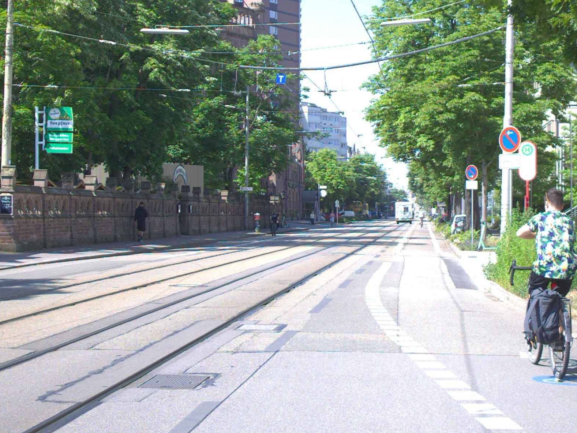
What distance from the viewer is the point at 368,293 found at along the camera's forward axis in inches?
887

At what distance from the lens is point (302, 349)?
44.5 feet

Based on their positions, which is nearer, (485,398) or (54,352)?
(485,398)

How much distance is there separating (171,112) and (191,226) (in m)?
6.36

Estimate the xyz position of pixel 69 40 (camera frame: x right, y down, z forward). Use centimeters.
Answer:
(-831, -661, 4745)

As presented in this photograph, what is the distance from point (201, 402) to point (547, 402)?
2.78 meters

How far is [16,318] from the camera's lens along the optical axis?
687 inches

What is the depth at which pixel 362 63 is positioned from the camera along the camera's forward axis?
140ft

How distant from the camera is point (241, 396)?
10068 mm

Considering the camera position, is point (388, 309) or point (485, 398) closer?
point (485, 398)

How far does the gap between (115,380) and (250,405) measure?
7.00ft

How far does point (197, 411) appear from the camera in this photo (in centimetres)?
949

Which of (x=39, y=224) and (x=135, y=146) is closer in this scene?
(x=39, y=224)

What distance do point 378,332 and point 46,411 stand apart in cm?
688

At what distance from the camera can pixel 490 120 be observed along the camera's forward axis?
162ft

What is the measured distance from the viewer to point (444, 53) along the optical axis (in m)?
50.7

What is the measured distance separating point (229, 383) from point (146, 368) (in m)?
1.34

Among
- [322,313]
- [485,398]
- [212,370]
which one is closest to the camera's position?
[485,398]

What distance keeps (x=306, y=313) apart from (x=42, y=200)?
27.7 metres

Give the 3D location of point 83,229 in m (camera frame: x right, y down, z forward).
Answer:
(-8.03, 0.50, 49.12)

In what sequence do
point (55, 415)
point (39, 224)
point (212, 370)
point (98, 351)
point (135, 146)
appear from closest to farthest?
point (55, 415) < point (212, 370) < point (98, 351) < point (39, 224) < point (135, 146)

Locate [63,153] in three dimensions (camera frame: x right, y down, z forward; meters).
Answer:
(-10.10, -2.81, 56.34)

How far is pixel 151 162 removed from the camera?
7000 cm
